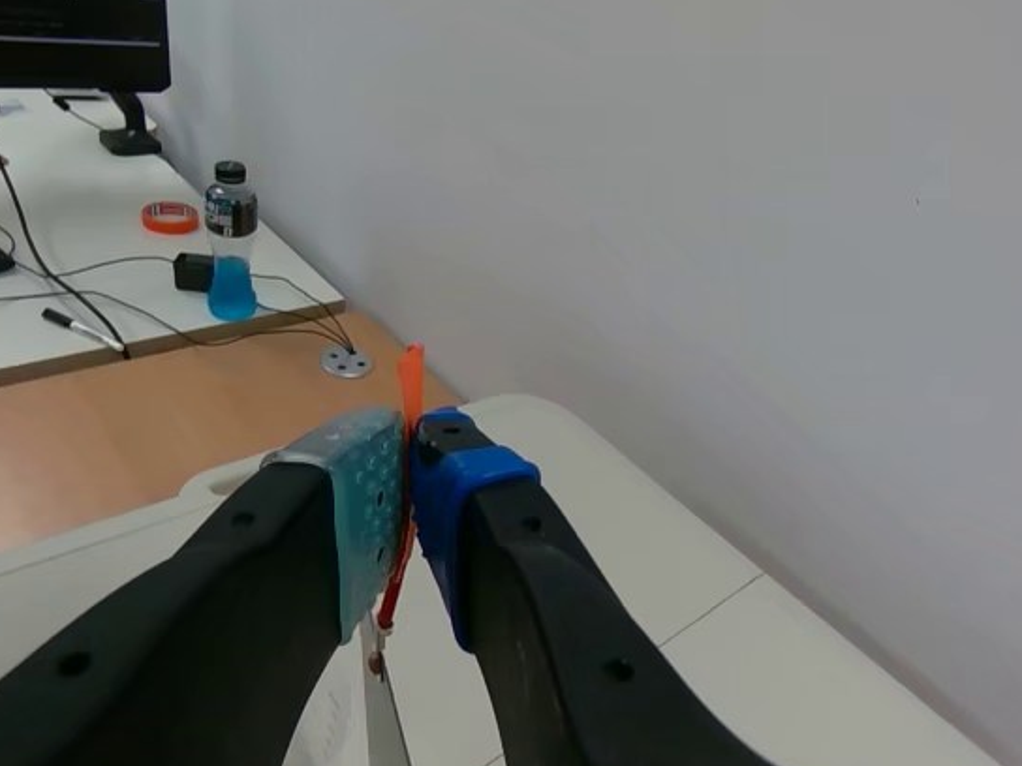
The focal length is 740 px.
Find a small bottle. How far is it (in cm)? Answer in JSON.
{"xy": [230, 199], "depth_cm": 96.1}
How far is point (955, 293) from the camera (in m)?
0.542
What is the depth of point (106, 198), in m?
1.285
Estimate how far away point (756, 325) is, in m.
0.672
